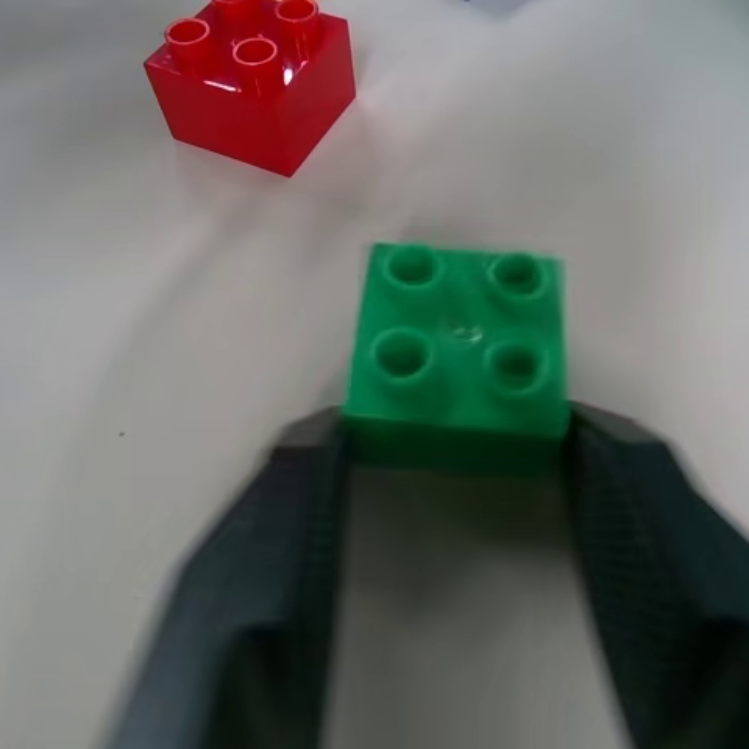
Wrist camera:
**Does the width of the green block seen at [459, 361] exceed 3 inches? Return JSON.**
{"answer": false}

